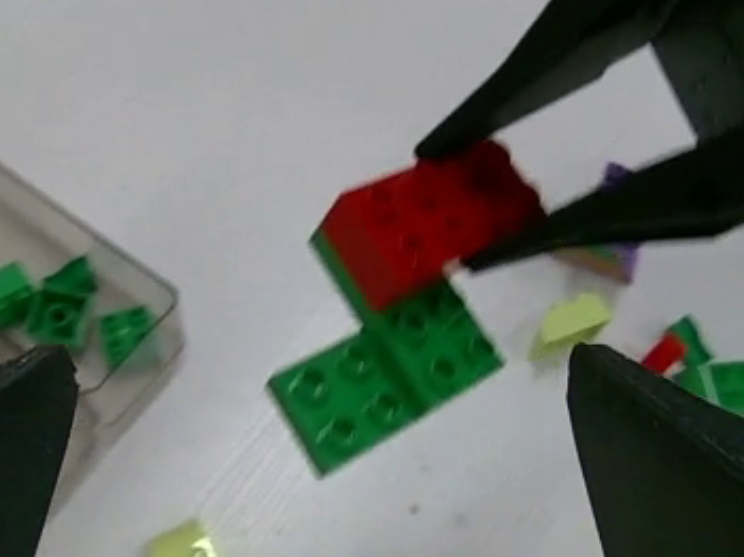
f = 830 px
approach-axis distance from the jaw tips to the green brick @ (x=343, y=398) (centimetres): 3.8
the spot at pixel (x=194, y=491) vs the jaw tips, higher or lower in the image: lower
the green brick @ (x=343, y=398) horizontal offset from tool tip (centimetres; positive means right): 0.5
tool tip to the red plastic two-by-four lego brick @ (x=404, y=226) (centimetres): 9.1
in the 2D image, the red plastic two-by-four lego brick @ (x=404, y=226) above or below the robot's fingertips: above
